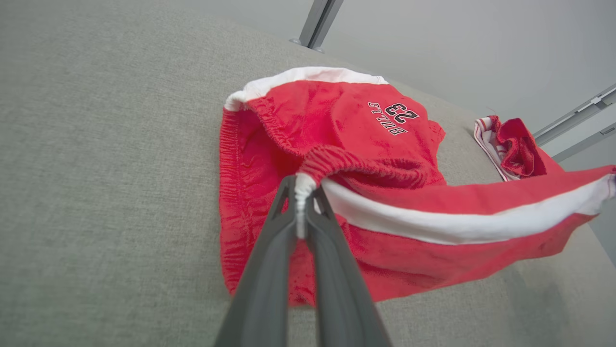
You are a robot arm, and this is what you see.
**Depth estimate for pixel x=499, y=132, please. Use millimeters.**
366 mm

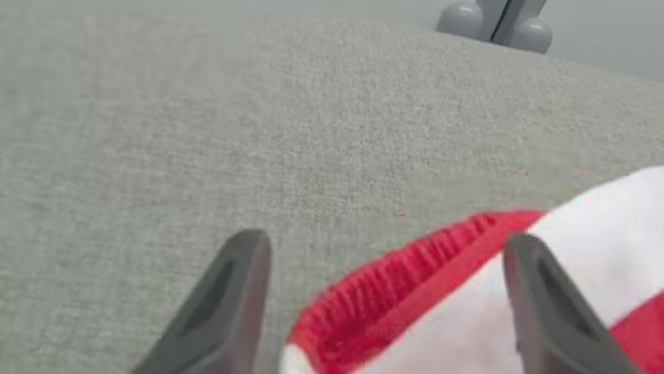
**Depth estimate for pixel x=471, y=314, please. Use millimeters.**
133 mm

